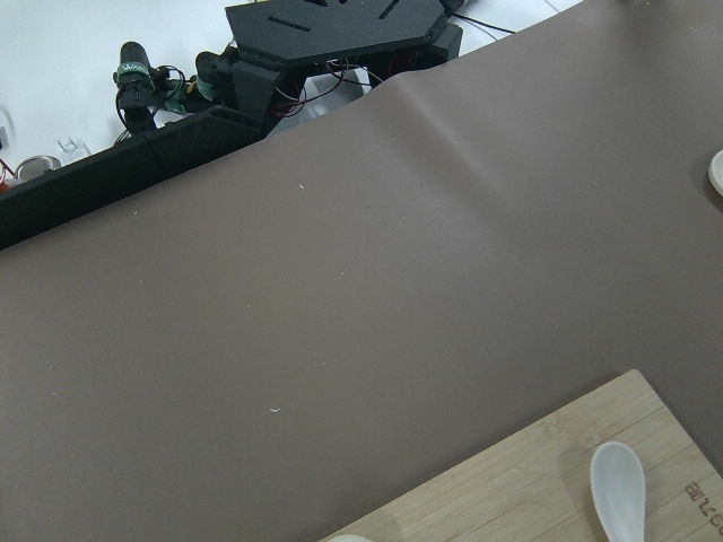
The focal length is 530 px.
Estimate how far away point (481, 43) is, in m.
0.731
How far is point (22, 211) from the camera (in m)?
0.472
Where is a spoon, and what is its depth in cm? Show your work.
Pixel: (616, 469)
Endpoints: (592, 491), (644, 491)
Size in pixels = 644 - 592 = 52 px
True size ≈ 3.6 cm
Depth = focal length * true size / size in pixels = 530 * 3.6 / 52 = 36.7 cm
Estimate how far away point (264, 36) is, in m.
0.578
